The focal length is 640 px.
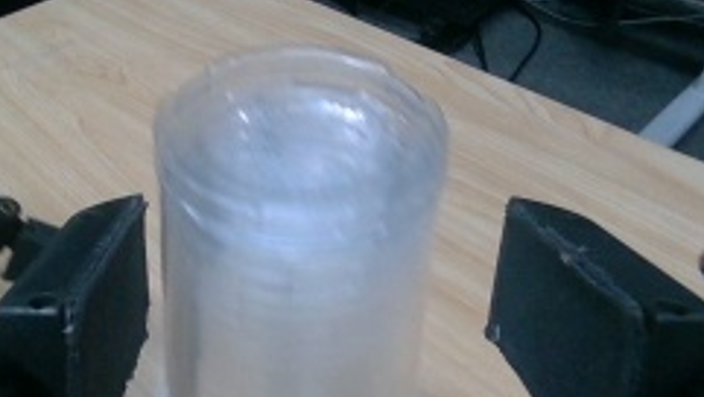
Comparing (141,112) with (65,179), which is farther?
(141,112)

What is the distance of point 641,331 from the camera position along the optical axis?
0.073 meters

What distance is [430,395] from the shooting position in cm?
28.7

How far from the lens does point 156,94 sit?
44.2 centimetres

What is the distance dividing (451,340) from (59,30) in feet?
1.316

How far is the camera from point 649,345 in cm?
7.3

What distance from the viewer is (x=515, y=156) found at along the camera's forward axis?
42.3 centimetres

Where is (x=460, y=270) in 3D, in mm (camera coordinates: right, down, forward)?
(55, 38, 346)

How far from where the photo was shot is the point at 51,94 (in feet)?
1.414

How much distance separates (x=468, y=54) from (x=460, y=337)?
1.516 m

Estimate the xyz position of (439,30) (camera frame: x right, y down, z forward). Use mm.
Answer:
(224, -443, 1742)

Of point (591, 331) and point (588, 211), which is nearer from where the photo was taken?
point (591, 331)

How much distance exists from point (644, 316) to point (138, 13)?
1.758 ft

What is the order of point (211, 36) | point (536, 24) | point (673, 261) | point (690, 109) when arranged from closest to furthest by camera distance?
point (673, 261) → point (211, 36) → point (690, 109) → point (536, 24)

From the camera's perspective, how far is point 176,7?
21.39 inches

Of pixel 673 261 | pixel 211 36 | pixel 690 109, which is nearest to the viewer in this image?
pixel 673 261

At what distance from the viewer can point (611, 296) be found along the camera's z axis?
7.8 cm

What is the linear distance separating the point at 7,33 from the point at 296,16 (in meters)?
0.241

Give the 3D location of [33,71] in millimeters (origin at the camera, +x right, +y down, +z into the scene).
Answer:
(-239, -96, 450)

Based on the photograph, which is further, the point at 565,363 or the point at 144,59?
the point at 144,59

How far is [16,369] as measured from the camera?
6.3 centimetres

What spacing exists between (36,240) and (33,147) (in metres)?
0.218

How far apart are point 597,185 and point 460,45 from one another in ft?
4.662
